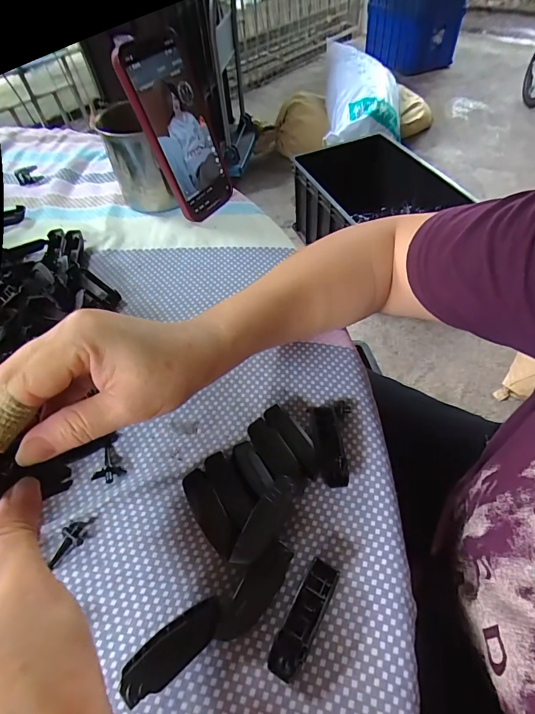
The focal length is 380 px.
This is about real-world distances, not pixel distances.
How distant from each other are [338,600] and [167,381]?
15.4 centimetres

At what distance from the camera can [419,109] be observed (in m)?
2.15

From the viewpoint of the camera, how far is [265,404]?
28.7 centimetres

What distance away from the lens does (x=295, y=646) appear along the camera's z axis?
0.19 metres

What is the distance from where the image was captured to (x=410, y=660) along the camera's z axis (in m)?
0.20

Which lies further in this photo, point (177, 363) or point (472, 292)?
point (472, 292)

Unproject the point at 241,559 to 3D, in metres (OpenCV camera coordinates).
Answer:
(-0.014, 0.108, 0.203)

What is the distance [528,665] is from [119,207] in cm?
53.0

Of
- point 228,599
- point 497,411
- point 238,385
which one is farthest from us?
point 497,411

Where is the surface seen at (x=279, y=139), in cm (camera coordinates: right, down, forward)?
(7.4, -128.4, 223.8)

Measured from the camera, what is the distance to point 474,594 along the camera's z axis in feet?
0.83

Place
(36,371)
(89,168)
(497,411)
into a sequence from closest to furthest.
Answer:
(36,371)
(89,168)
(497,411)

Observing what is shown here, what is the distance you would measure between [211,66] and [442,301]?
210.1cm

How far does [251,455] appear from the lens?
0.812 feet

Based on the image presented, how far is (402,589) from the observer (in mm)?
213

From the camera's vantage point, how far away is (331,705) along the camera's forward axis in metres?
0.18

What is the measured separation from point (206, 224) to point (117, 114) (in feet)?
0.48

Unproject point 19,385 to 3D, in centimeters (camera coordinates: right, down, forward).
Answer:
(-11.3, 1.3, 17.3)

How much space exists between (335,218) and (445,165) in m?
1.17

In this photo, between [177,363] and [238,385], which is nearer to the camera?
[177,363]

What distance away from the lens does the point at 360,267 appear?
286 mm

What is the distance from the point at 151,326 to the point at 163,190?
29.4cm

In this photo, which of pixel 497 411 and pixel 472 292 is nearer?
pixel 472 292
